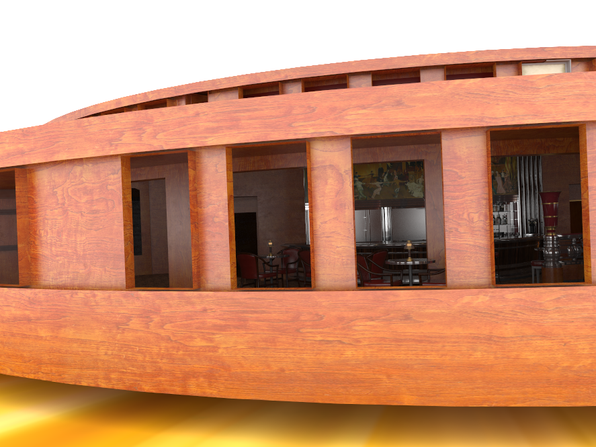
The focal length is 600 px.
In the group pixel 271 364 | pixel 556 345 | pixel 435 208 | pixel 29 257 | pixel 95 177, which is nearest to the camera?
pixel 556 345

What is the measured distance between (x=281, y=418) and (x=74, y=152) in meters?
3.75

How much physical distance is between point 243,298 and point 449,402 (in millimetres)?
2151

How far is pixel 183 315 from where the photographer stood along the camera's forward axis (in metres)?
6.09

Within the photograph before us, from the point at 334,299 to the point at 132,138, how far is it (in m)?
2.71

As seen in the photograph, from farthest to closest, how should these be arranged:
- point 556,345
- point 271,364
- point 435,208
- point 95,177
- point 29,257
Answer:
point 435,208, point 29,257, point 95,177, point 271,364, point 556,345

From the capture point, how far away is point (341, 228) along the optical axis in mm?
5837

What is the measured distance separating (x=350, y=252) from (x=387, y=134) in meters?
1.18

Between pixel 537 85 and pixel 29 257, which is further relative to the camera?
pixel 29 257

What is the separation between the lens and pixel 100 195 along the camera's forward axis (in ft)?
22.1

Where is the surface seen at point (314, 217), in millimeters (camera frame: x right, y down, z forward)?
(159, -60, 5896)

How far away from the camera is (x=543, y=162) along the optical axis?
17.3m

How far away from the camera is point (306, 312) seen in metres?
5.71

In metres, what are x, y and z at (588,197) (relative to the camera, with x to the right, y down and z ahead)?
(2.68, -0.24, 5.53)

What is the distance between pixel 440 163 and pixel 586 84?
2.86 m

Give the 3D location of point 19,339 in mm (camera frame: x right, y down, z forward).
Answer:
(-3344, 1386, 7100)

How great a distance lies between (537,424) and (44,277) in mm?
5801

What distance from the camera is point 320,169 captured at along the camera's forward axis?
19.3ft

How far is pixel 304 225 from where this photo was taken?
17452 millimetres

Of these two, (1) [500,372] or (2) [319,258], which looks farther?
(2) [319,258]

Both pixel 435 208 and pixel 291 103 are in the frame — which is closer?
pixel 291 103

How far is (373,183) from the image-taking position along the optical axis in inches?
691

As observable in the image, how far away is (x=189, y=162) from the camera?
6133 millimetres
